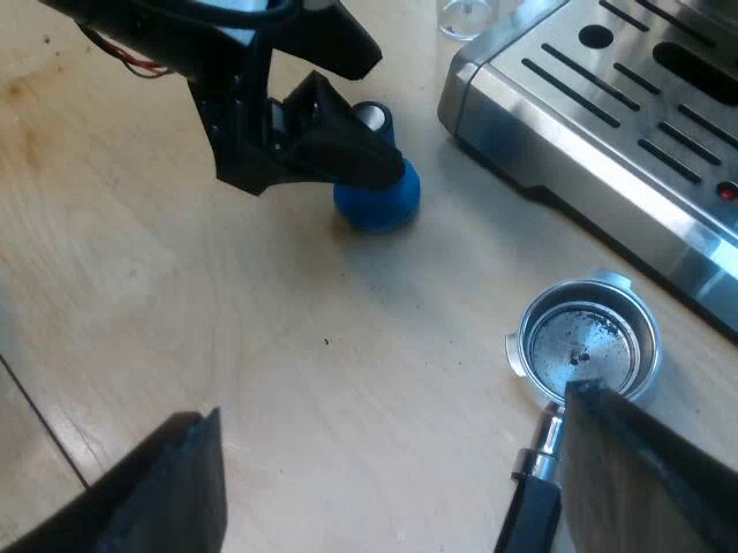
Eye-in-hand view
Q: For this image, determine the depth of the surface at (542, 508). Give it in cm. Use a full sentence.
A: The camera sees the surface at (542, 508) at a depth of 30.0 centimeters.
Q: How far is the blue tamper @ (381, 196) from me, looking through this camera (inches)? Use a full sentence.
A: The blue tamper @ (381, 196) has a depth from the camera of 15.1 inches.
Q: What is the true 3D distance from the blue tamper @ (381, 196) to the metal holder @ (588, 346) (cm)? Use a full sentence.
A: The direct distance between the blue tamper @ (381, 196) and the metal holder @ (588, 346) works out to 13.7 centimeters.
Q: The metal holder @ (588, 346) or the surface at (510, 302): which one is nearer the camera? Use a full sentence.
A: Of the two, the metal holder @ (588, 346) and the surface at (510, 302), the one nearest the camera is the metal holder @ (588, 346).
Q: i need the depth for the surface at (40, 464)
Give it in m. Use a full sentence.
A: Measured from the camera, the surface at (40, 464) is 0.363 meters away.
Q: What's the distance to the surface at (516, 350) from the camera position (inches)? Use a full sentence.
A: In camera coordinates, the surface at (516, 350) has a depth of 12.3 inches.
